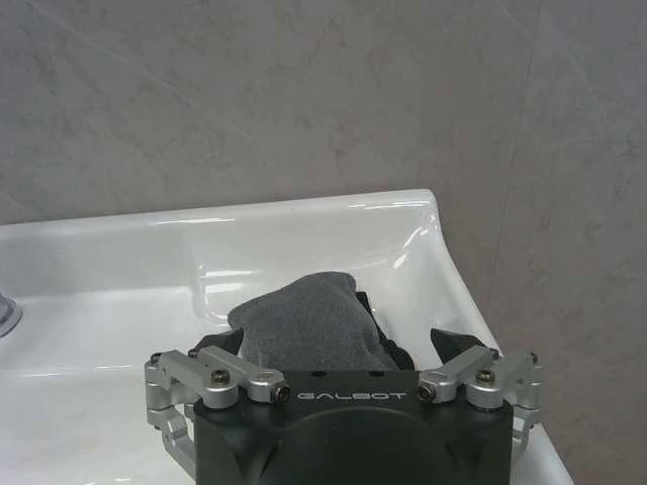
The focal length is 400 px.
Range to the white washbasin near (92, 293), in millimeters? 372
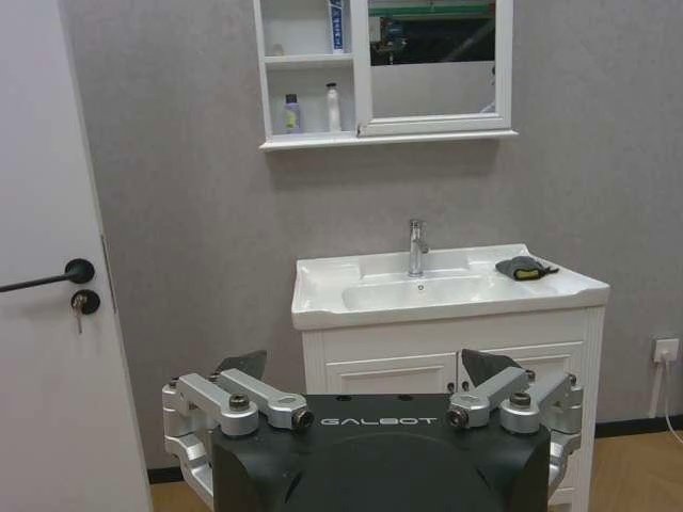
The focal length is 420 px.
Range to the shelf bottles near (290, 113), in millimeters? 1276
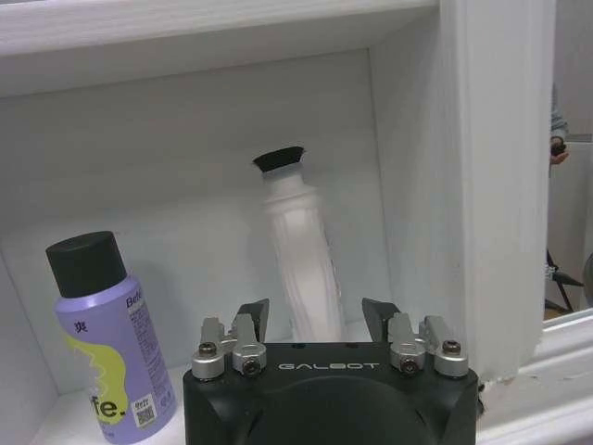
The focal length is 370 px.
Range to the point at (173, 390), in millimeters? 244
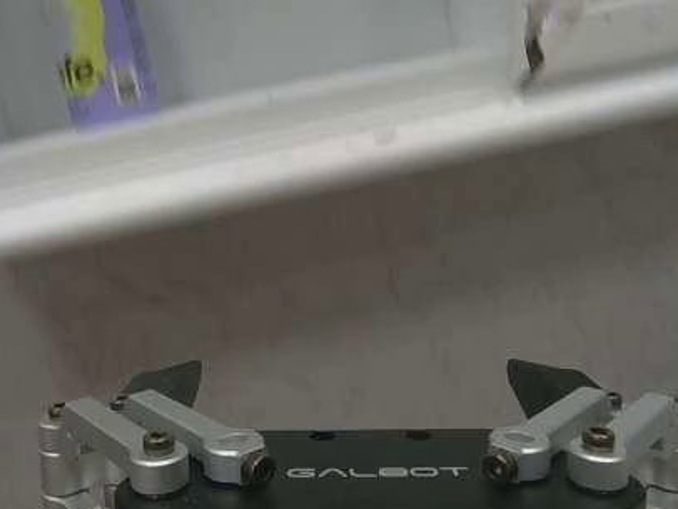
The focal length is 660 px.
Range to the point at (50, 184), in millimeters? 290
